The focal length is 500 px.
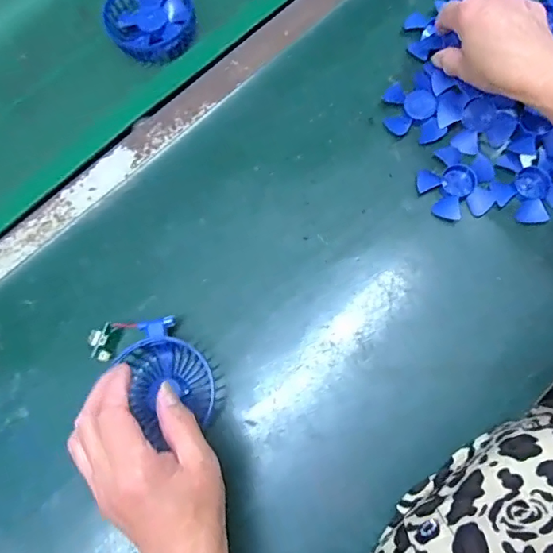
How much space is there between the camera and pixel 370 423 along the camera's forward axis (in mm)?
409

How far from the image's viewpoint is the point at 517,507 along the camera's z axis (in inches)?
10.24

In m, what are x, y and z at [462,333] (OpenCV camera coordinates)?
(0.162, 0.049, 0.420)

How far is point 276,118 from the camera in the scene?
0.483 m

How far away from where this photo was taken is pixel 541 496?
0.258 meters

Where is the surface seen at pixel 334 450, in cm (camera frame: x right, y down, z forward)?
(4.8, 14.1, 40.6)

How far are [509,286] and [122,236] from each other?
352mm

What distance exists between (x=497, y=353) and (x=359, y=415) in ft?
0.425

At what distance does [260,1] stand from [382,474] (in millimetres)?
544

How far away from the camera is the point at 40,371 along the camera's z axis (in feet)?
1.474

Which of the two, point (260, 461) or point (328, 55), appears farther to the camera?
point (328, 55)

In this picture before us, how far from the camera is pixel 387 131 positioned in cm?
46.2

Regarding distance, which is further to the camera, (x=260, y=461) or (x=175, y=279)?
(x=175, y=279)

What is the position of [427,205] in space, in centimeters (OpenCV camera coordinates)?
(14.0, -6.6, 44.4)

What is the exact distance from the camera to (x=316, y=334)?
1.415ft

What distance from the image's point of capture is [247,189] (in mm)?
471

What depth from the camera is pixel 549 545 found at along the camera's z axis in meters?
0.232

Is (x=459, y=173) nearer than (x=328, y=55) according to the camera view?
Yes

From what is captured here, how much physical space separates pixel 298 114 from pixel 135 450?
1.080 feet

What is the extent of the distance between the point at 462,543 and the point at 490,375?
0.172m

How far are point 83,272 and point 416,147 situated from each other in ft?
1.071
